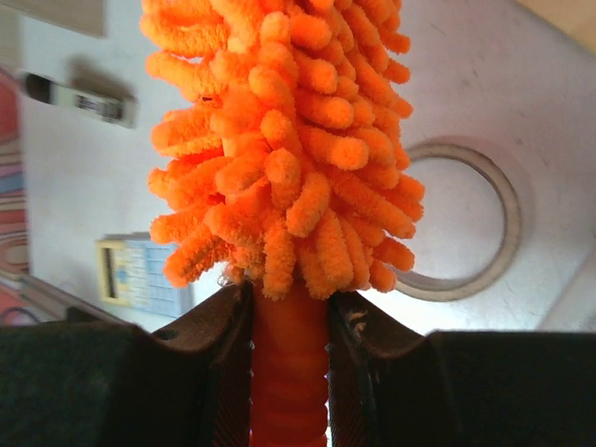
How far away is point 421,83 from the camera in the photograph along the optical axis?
0.715 ft

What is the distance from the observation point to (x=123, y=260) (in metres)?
0.41

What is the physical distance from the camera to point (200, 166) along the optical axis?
0.10 meters

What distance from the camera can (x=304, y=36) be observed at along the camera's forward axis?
3.67 inches

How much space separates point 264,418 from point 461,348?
0.287 ft

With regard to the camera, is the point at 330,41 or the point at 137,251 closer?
the point at 330,41

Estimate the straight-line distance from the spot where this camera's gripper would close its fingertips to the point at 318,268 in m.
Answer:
0.05

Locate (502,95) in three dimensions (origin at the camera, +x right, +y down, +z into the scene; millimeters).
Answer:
(109, -70, 194)

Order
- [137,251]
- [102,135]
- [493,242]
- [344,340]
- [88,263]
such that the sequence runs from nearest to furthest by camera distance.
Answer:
1. [344,340]
2. [493,242]
3. [137,251]
4. [102,135]
5. [88,263]

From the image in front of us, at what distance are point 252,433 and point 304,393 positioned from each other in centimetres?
2.0

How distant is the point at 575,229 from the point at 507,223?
3.0 centimetres

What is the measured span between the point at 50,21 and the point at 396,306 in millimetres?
433

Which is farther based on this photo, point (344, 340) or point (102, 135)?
point (102, 135)

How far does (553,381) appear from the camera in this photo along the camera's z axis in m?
0.03

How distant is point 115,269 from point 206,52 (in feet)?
1.25

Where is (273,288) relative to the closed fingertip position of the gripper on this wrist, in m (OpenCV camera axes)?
(-0.005, -0.002, -0.053)

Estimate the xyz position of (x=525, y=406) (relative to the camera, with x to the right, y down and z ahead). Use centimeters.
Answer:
(1.9, 1.5, 3.0)

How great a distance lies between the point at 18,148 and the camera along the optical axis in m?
0.64

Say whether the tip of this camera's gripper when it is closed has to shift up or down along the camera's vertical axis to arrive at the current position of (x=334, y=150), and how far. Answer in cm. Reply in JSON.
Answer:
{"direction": "up", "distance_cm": 3.8}

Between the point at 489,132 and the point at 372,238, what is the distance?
0.13 meters

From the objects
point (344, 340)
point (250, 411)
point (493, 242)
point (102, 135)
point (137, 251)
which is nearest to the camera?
point (344, 340)

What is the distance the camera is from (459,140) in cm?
20.8

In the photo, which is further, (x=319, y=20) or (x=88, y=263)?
(x=88, y=263)

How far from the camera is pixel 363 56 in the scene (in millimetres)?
115

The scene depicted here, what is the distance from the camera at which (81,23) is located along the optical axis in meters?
0.39

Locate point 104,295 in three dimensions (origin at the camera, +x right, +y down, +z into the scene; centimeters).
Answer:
(-23.3, 8.2, 44.4)

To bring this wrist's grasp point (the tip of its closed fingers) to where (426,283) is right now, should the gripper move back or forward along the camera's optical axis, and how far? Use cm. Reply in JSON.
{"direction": "forward", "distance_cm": 7.5}
